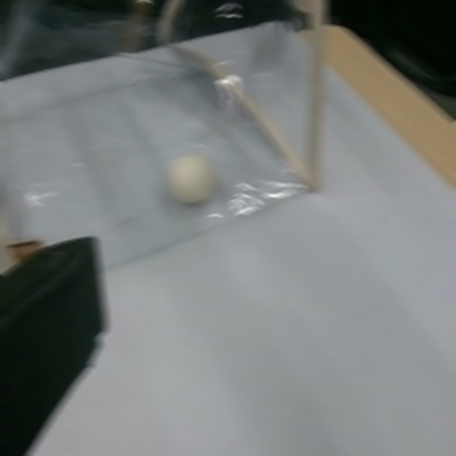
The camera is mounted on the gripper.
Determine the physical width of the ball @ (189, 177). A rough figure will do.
4 centimetres

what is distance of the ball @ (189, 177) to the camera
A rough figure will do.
34 centimetres

